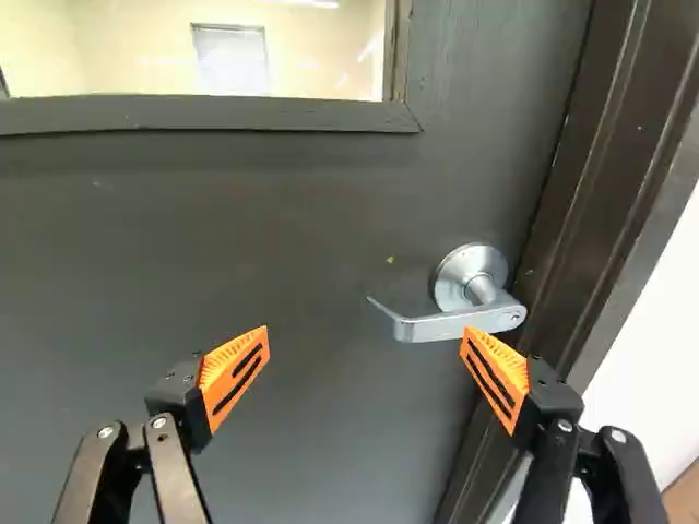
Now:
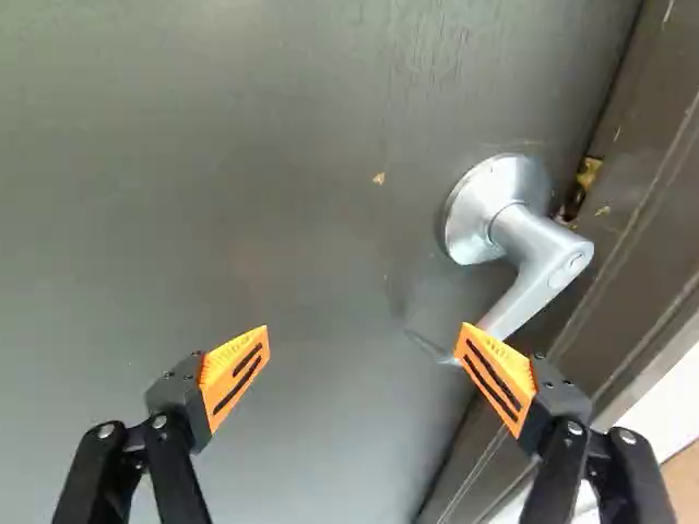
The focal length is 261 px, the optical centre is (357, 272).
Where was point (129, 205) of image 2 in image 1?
[253, 273]
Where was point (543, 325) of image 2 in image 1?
hidden
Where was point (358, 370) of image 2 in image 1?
[371, 380]
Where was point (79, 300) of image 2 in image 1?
[210, 325]
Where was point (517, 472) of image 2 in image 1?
[498, 474]
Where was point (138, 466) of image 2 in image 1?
on the gripper
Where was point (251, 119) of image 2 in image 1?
[322, 231]
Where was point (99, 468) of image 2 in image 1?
on the gripper
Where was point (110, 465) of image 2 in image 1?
on the gripper
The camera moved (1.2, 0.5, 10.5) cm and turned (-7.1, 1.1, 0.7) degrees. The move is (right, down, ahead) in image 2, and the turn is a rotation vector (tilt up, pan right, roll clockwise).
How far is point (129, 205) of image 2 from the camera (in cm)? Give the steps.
In image 1: (253, 273)
Lens distortion: small
Corrected for the turn = (253, 273) rotated by (7.1, -1.1, -0.7) degrees = (246, 242)
Shift in x = 246 - 129 = 117 px
Pixels from centre = 246 - 357 = -111 px
Depth = (focal length * move right - pixels from centre * move ahead) / shift = (261 * 1.2 - (-111) * 10.5) / 117 = (313.2 - (-1165.5)) / 117 = 1478.7 / 117 = 12.6 cm
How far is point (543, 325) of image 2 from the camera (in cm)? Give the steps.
In image 1: hidden, so can't triangulate
Depth by eye ≈ 23.4 cm
